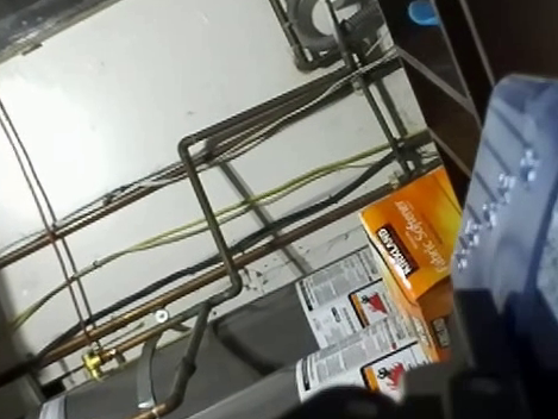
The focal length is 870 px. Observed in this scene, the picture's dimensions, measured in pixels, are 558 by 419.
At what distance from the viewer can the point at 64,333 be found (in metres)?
2.90

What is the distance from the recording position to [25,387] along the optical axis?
9.532ft

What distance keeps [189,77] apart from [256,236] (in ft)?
1.78

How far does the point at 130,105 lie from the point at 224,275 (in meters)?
0.62

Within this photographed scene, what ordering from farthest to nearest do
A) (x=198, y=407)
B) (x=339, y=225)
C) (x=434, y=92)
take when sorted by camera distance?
1. (x=339, y=225)
2. (x=198, y=407)
3. (x=434, y=92)

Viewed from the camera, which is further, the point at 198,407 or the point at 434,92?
the point at 198,407

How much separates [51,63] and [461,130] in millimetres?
2471

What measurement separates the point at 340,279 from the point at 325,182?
0.70 m

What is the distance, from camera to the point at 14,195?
2937 millimetres

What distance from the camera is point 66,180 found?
2893 mm

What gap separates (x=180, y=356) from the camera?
2.06 meters

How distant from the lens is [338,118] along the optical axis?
268.4 cm

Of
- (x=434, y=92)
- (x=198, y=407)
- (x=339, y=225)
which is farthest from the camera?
(x=339, y=225)

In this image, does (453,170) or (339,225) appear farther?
(339,225)

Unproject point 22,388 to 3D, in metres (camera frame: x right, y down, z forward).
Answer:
(-0.833, 0.587, 2.909)

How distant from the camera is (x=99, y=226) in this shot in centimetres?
287.7

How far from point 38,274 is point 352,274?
1304 millimetres

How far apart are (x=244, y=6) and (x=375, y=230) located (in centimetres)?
202.9

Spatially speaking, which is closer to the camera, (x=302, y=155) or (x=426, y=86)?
(x=426, y=86)

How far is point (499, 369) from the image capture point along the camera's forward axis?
0.13 meters

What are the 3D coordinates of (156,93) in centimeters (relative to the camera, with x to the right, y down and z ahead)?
(-38.3, -36.7, 282.1)

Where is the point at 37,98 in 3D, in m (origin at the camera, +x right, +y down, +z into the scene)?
(-0.775, -0.358, 2.910)

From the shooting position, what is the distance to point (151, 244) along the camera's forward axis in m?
2.83
